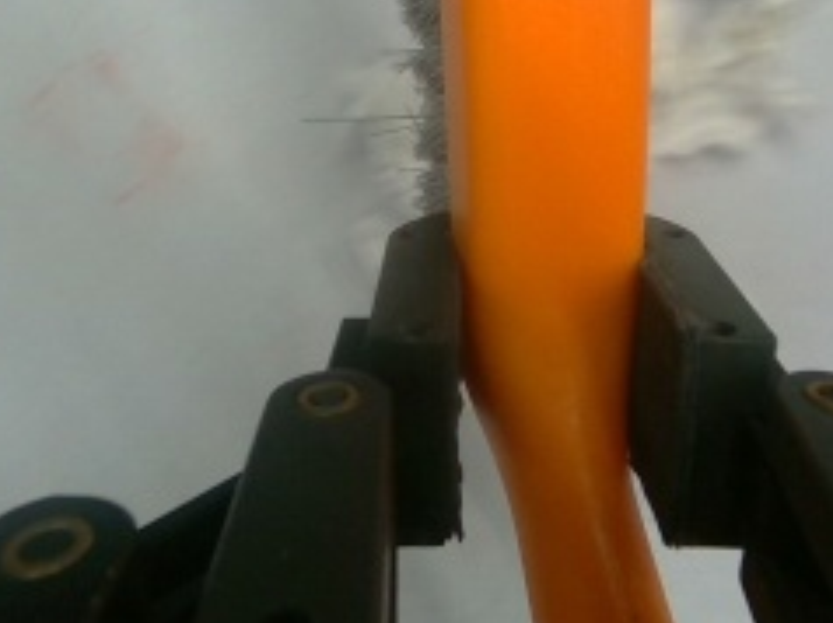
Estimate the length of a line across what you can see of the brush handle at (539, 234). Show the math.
Physical size ≈ 2.2 cm
Edges: (456, 237), (641, 231)
Size in the image = √((641 - 456)² + (237 - 231)²) = 185 px
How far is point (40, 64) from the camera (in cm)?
22.8
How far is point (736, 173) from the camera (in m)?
0.213
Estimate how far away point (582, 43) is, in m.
0.084
